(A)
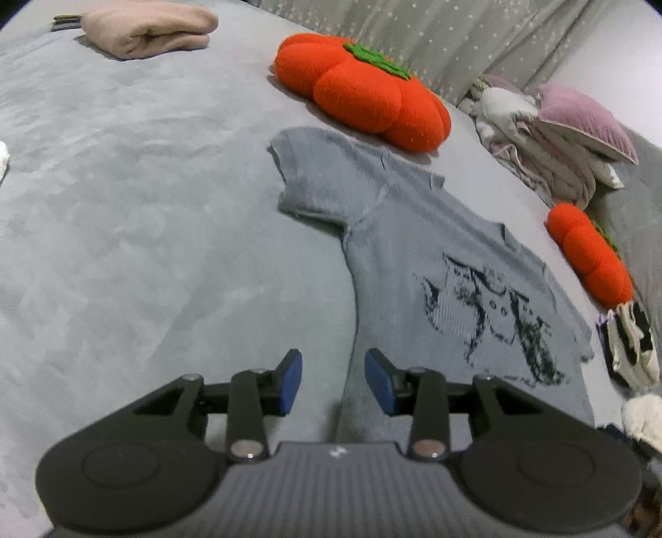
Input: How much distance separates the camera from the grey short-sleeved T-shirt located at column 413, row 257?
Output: 0.319 metres
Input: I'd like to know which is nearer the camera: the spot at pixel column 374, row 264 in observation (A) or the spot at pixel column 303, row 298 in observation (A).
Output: the spot at pixel column 303, row 298 in observation (A)
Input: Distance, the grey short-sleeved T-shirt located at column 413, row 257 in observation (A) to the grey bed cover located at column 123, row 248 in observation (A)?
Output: 0.271 metres
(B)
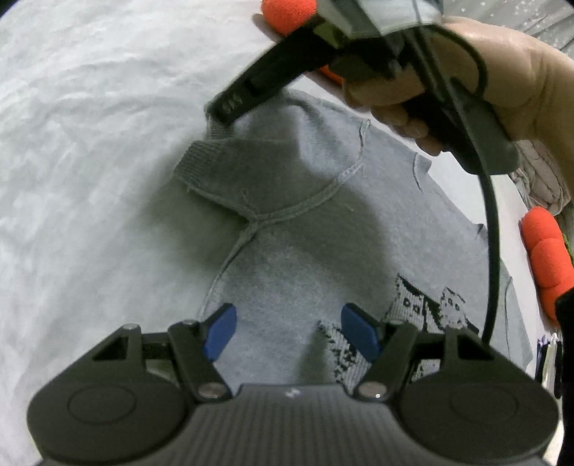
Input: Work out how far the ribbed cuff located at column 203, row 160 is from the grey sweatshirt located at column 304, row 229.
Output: 0.089 metres
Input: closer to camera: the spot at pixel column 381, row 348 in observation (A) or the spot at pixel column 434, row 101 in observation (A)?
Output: the spot at pixel column 381, row 348 in observation (A)
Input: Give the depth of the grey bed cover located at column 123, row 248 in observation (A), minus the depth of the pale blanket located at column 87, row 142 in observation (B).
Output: 0.028 metres
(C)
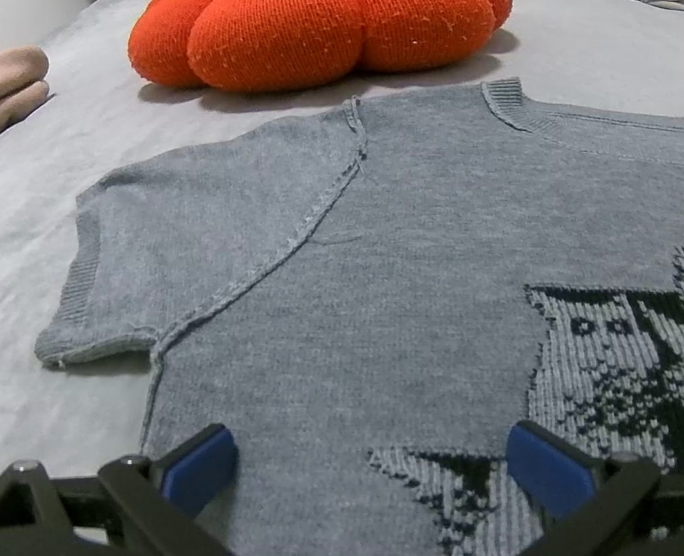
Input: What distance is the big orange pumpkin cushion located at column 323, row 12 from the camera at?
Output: 0.327 metres
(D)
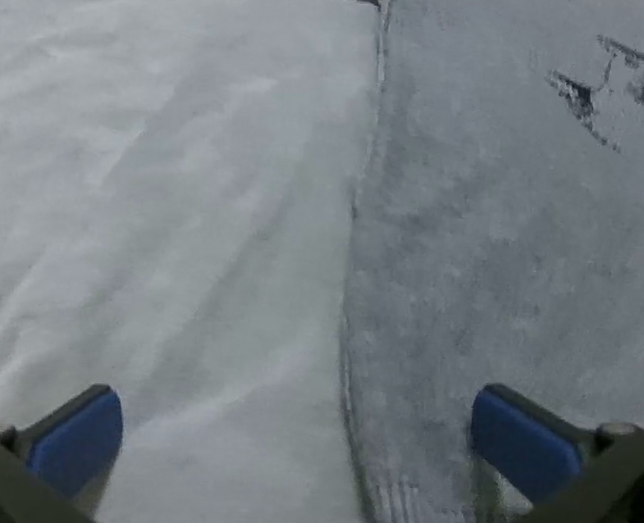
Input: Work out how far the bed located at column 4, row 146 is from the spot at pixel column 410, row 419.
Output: 0.172 metres
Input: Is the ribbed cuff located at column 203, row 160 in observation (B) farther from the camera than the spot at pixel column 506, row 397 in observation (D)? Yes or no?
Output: yes
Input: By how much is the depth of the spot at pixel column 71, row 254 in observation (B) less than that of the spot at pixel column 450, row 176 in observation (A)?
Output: 0.430 metres
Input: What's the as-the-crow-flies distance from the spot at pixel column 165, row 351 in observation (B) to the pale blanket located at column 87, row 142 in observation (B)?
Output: 0.163 metres
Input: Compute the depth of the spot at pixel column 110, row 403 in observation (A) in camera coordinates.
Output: 0.125 metres
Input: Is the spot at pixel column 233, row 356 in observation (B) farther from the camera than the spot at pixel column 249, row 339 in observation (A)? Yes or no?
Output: no
